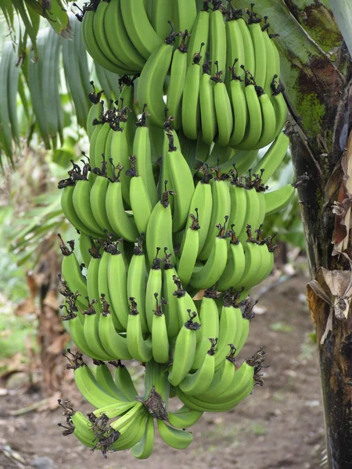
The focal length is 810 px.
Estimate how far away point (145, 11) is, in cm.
155.9
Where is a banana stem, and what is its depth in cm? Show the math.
Position in the image: (156, 389)
Edge pixels: (153, 360), (159, 417)
Span in the image = √((159 - 153)² + (417 - 360)²) = 57 px
Physical span ≈ 10.3 cm
Distance from the camera = focal length · physical span / span in the image = 810 · 10.3 / 57 = 146.4 cm
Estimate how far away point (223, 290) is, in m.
1.499
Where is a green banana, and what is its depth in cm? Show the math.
Position in the image: (180, 185)
Edge pixels: (171, 134), (182, 228)
Span in the image = √((182 - 171)² + (228 - 134)²) = 95 px
Physical span ≈ 17.2 cm
Distance from the camera = focal length · physical span / span in the image = 810 · 17.2 / 95 = 146.7 cm
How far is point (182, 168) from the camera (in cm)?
145.8
